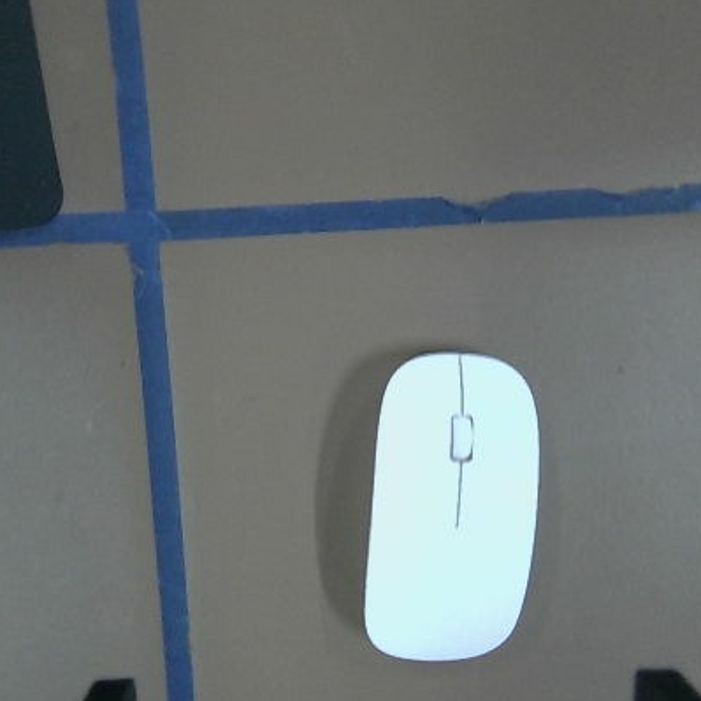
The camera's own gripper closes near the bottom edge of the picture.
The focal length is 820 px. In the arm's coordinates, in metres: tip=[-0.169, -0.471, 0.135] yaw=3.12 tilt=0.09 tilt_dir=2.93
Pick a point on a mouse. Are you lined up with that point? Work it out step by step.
Mouse: at (454, 492)
Where the gripper would land: (320, 507)
Gap right in the image: about 0.044 m
Gap up in the image: about 0.008 m
Image right, in the arm's axes = (cos(yaw), sin(yaw)) = (cos(3.12), sin(3.12)) = (-1.000, 0.022)
Image up, in the arm's axes = (-sin(yaw), cos(yaw)) = (-0.022, -1.000)
Move = gap right * image right + gap up * image up = 0.044 * (-1.000, 0.022) + 0.008 * (-0.022, -1.000) = (-0.044, -0.007) m
Target = tip + move = (-0.169, -0.471) + (-0.044, -0.007) = (-0.213, -0.478) m
Length of the move = sqrt((-0.044)^2 + (-0.007)^2) = 0.045 m
Lined up (within 0.02 m)? 0.045 >= 0.02, so no
